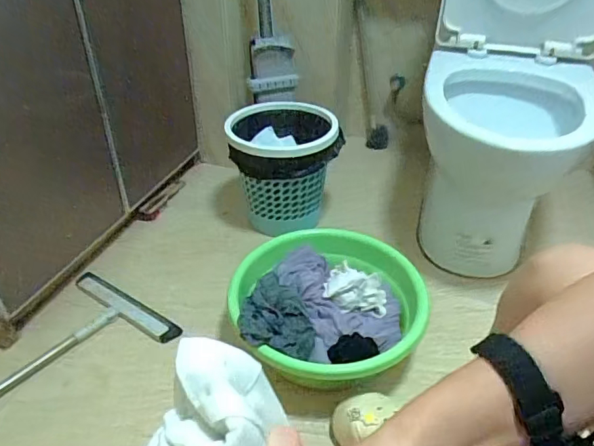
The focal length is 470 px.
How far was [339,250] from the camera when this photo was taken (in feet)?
3.20

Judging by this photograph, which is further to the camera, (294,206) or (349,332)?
(294,206)

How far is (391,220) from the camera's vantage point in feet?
4.05

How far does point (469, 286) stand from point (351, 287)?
14.44 inches

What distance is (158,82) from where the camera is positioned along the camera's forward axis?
4.158 ft

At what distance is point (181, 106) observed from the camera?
137.3cm

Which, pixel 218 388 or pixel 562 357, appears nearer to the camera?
pixel 218 388

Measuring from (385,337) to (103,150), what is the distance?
78.8 centimetres

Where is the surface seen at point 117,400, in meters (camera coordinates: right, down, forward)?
(-0.318, 0.314, 0.826)

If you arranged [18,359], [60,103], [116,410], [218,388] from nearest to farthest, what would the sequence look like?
[218,388] → [116,410] → [18,359] → [60,103]

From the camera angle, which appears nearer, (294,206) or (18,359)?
(18,359)

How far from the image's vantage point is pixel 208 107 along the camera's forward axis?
1.36 m

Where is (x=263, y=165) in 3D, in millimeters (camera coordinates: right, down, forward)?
(-75, -127, 1032)

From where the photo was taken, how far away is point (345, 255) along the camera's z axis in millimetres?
978

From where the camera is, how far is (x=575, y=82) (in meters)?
1.06

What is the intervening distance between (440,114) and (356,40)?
21.75 inches

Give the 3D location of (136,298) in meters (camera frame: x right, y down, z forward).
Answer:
(-0.353, 0.165, 1.027)

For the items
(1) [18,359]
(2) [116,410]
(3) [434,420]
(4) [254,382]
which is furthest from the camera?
(1) [18,359]

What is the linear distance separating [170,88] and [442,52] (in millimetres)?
722

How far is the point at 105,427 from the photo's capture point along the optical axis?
78.5 centimetres

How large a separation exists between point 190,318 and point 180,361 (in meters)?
0.78

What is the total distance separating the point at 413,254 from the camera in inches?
50.07

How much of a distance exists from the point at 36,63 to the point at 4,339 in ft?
1.82
